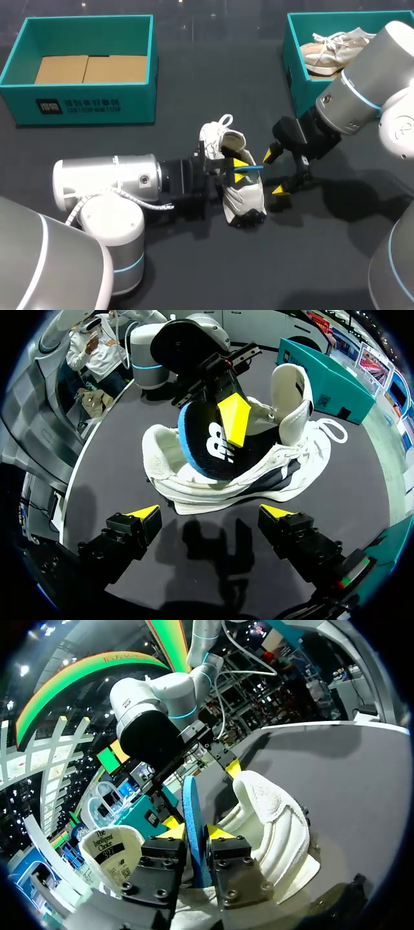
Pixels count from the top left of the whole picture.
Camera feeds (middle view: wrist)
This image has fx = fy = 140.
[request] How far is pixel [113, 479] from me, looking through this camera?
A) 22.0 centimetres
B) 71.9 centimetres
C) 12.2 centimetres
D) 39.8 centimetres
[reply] A)
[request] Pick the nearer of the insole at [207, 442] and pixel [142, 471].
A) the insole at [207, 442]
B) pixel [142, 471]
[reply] A)
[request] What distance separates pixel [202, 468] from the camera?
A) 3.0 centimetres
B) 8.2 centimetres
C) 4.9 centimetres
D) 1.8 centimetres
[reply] B)
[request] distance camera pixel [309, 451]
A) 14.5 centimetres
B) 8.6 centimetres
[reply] A)
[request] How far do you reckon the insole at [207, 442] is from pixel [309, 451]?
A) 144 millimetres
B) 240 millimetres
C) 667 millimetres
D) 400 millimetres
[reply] A)
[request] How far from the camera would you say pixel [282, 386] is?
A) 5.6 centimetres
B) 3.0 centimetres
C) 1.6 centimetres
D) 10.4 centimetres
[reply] D)
